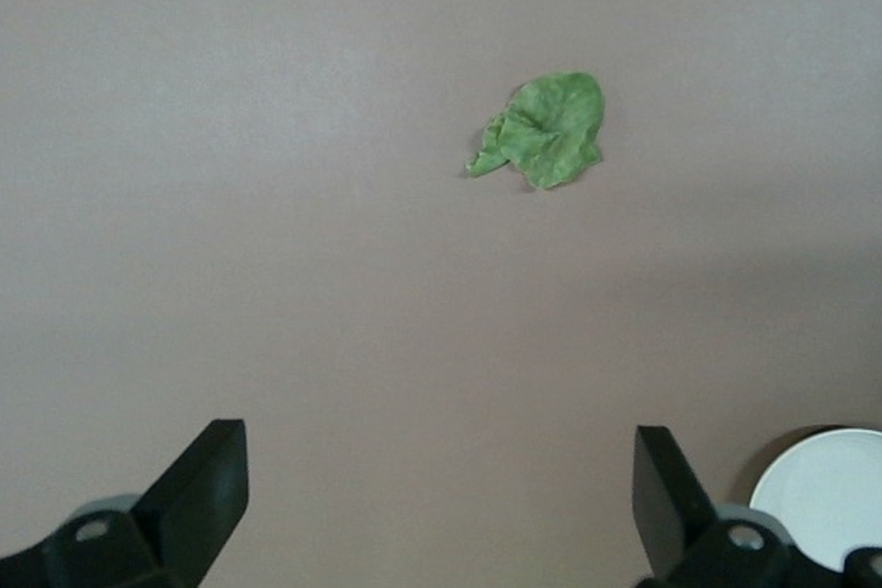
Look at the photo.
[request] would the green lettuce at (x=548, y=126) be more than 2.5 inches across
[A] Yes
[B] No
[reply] [A] Yes
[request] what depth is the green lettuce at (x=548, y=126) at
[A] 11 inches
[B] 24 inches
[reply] [B] 24 inches
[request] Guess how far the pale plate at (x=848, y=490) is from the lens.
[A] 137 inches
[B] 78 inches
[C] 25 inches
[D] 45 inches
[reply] [C] 25 inches
